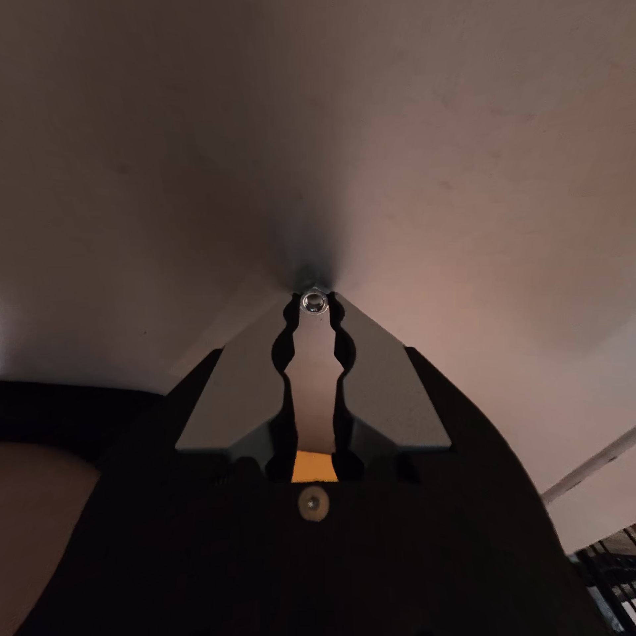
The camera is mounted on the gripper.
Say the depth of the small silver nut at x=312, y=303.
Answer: The small silver nut at x=312, y=303 sits about 6.0 in away.
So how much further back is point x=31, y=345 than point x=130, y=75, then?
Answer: by 2.9 in
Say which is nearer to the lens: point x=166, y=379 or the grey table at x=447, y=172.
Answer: The grey table at x=447, y=172, it seems.
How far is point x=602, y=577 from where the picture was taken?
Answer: Its depth is about 47.4 in.
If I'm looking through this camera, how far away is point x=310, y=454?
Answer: Depth: 9.8 in.
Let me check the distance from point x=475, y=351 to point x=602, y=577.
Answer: Estimated: 76.1 in.
